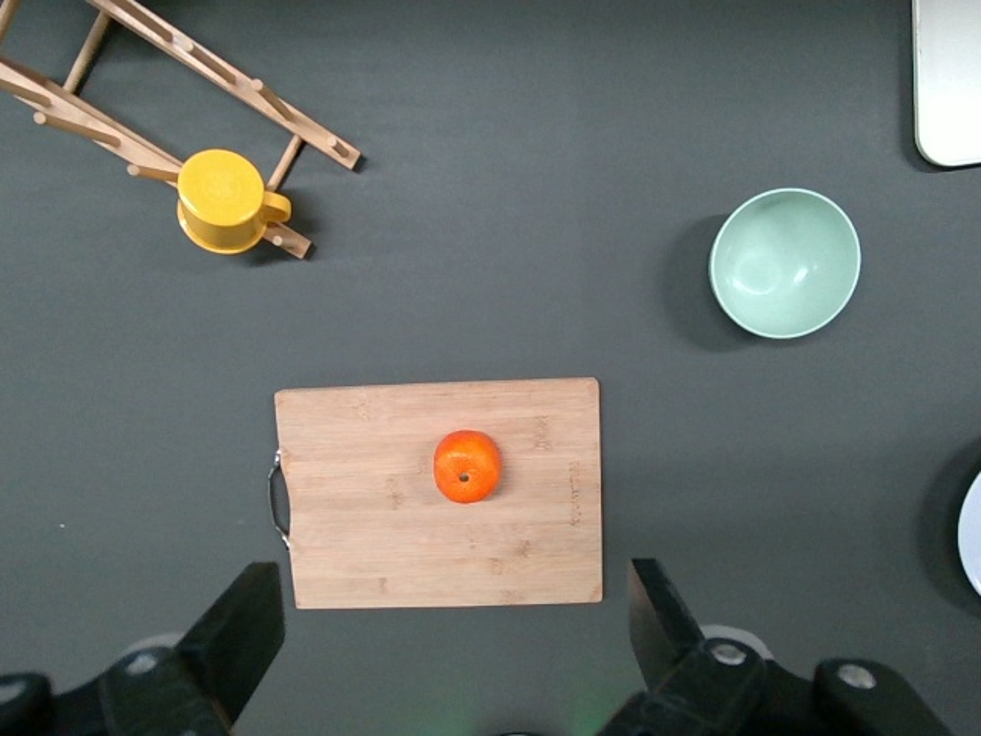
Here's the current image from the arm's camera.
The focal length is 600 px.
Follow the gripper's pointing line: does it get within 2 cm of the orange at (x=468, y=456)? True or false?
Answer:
False
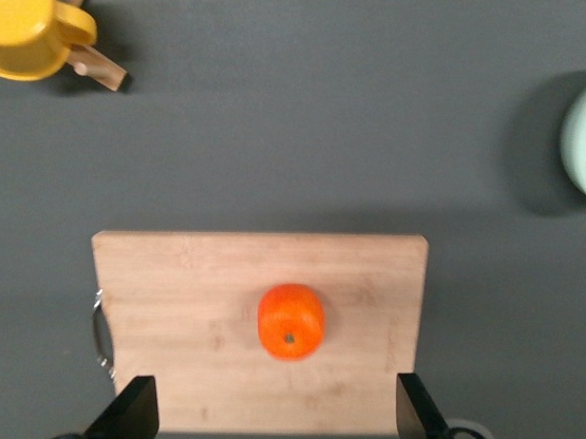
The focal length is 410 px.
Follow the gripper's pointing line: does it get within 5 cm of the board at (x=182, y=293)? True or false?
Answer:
False
